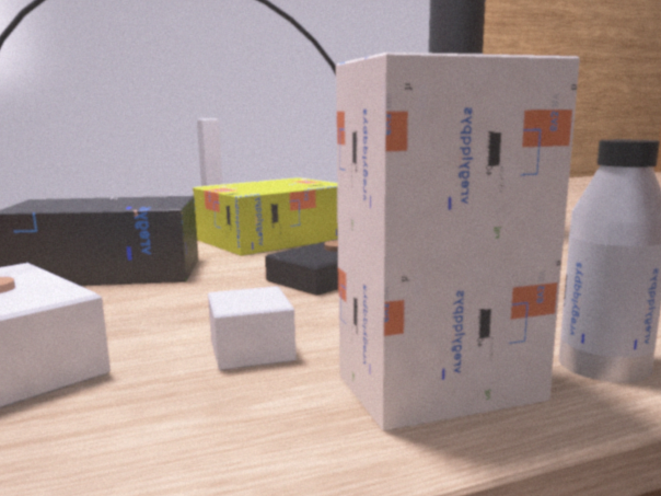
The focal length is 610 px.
camera-to-spot at pixel [198, 211] distance: 70.5 centimetres
the block @ [252, 327] depth estimate: 35.6 centimetres
measured depth of the bottle @ [616, 266]: 31.9 centimetres
camera range to the box @ [451, 229]: 27.3 centimetres
